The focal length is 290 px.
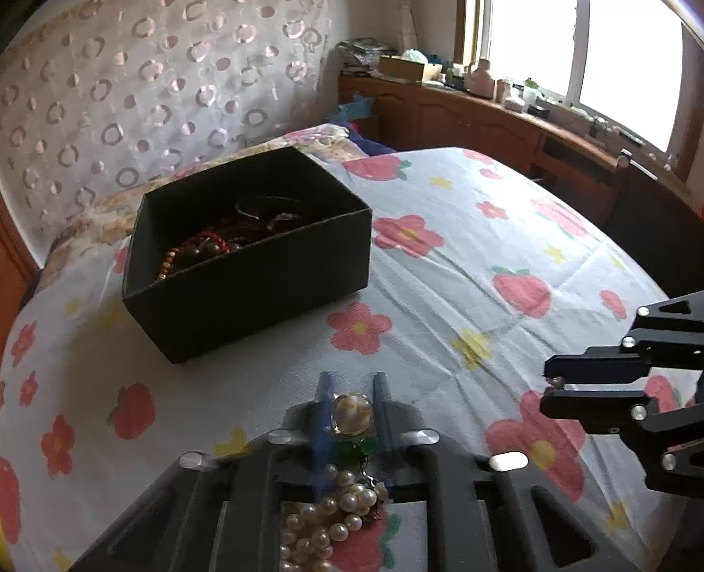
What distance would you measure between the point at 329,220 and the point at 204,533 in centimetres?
12.6

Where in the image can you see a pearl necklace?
(327, 513)

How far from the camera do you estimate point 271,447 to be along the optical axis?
0.229 feet

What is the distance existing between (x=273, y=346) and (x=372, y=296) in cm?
6.6

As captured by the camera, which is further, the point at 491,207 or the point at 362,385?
the point at 491,207

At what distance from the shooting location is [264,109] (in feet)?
5.340

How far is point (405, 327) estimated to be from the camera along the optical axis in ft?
0.527

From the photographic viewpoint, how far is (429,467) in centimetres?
6.4

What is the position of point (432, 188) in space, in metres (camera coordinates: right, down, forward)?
(0.082, -0.103, 0.283)

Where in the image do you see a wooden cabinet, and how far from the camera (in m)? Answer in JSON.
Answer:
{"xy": [495, 125], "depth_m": 1.076}

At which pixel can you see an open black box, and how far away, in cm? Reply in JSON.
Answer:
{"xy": [249, 267], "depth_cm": 12.4}

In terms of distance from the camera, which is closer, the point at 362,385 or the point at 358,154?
the point at 362,385

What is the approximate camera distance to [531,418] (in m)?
0.119

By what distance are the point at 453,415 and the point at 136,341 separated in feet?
0.637

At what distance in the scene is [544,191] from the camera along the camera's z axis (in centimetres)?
31.1

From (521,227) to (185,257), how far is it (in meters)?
0.278

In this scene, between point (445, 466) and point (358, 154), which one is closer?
point (445, 466)

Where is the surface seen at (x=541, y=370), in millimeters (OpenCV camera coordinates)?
(110, 47, 138)

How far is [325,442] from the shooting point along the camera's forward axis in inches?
3.03

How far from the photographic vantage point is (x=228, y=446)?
0.365 ft
